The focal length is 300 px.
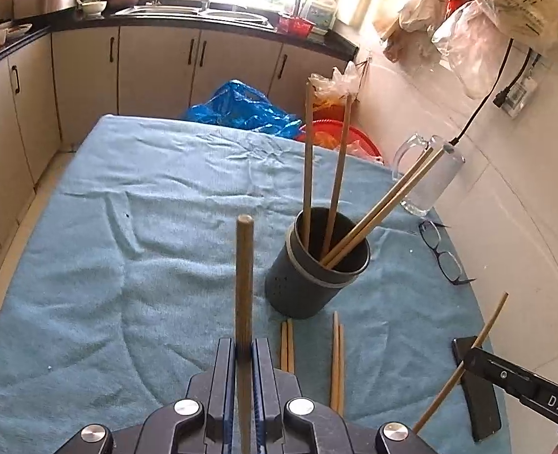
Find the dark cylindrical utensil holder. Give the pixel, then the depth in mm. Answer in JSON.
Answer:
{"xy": [315, 275], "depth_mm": 268}

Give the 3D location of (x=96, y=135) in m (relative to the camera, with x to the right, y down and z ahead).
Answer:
(-0.307, -0.171, 0.441)

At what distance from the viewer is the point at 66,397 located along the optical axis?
187 mm

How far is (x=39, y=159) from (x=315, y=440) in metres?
1.641

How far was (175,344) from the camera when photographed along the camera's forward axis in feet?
0.863

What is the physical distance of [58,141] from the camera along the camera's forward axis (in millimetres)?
1313

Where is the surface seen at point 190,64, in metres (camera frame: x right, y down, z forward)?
(-0.376, -0.759, 1.211)

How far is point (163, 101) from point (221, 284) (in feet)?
4.292

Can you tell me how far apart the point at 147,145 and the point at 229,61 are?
1.002 meters

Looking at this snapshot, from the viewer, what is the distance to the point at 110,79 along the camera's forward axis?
3.832 ft

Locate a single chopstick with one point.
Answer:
[244,285]

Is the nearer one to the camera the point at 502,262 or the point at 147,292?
the point at 147,292

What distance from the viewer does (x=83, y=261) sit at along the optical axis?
285mm

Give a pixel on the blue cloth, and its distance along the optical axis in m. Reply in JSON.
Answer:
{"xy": [99, 285], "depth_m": 0.274}

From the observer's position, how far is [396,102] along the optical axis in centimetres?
96.4

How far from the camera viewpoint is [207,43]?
115.1cm

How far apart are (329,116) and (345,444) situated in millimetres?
1311

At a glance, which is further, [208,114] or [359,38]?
[359,38]

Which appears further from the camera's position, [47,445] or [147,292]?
[147,292]

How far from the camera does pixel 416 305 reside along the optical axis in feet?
1.325
